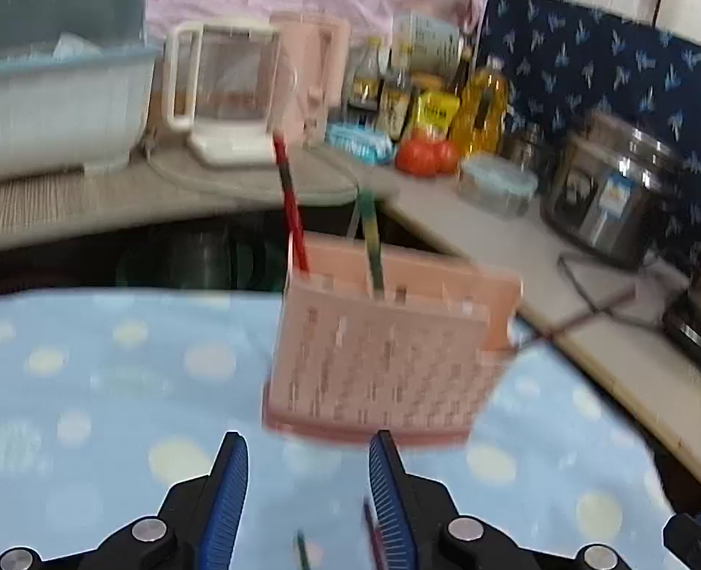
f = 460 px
Which would the camera see as farther away: the red chopstick located at x=291, y=206 or the rice cooker located at x=618, y=199? Answer in a sentence.
From the camera's viewpoint, the farther of the red chopstick located at x=291, y=206 and the rice cooker located at x=618, y=199 is the rice cooker.
Along the viewing direction, how far away is the surface at x=533, y=133? Answer in a sentence.
From the viewpoint of this photo, the surface at x=533, y=133 is 101.7 cm away.
The dish rack located at x=17, y=95: more than 30 cm from the lens or not? Return a boolean.
True
Which is further into the scene, the blue dotted cloth located at x=47, y=436 or the kettle located at x=225, y=87? Answer in a sentence.
In this photo, of the blue dotted cloth located at x=47, y=436 and the kettle located at x=225, y=87, the more distant one is the kettle.
Is the surface at x=372, y=344 nearer to the camera than the surface at x=506, y=390, or the other way round? Answer in a sentence.
When the surface at x=506, y=390 and the surface at x=372, y=344 are compared by distance to the camera, the closer is the surface at x=372, y=344.
Give me the direct distance from the dish rack located at x=17, y=95 to the kettle located at x=225, y=87. Answer in a sentence.
Going straight from the dish rack located at x=17, y=95 to the kettle located at x=225, y=87 covers 32.4 cm.
Estimate the real-world distance between the rice cooker located at x=618, y=199 and the red chopstick located at x=291, y=206. Reply in plain English.
Straight-line distance, the rice cooker located at x=618, y=199 to the red chopstick located at x=291, y=206: 66.4 cm.
